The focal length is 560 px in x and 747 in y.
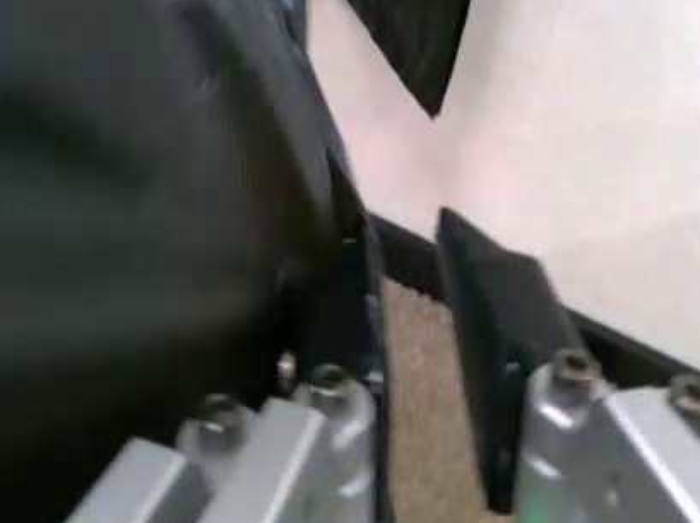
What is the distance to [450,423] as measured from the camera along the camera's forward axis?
0.45 m

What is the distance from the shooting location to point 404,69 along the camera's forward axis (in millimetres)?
374

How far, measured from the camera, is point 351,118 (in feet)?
1.52

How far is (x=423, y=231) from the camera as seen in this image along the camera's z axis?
1.616 feet

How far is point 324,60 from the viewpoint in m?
0.45

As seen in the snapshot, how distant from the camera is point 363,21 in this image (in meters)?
0.40

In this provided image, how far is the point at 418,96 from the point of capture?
0.37 m

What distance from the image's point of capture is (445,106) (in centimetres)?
42.3
